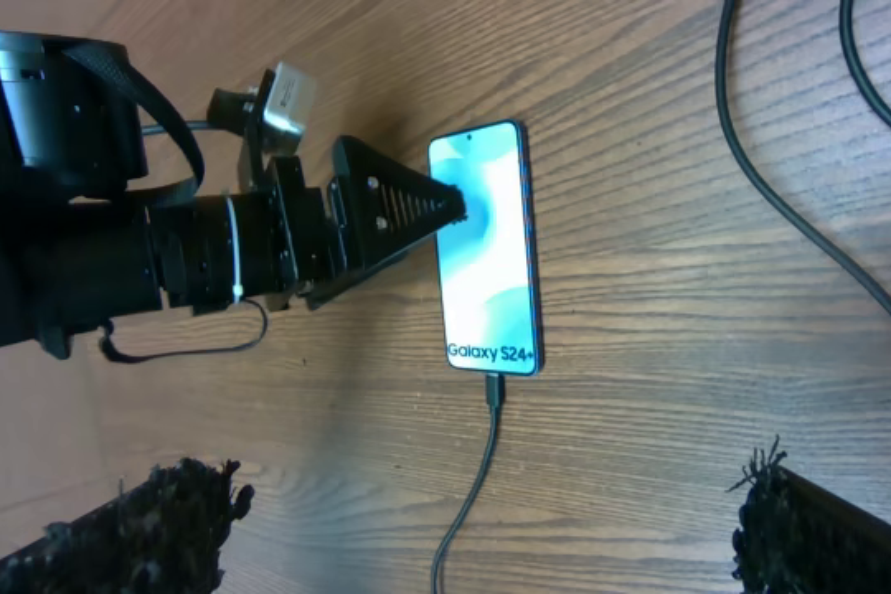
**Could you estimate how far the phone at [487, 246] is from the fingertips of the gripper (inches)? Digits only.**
10.3

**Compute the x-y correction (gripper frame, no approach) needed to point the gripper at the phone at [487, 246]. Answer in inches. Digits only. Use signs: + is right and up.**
-0.2, -1.8

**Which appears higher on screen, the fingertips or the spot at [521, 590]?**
the fingertips

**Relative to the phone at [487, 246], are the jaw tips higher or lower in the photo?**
lower

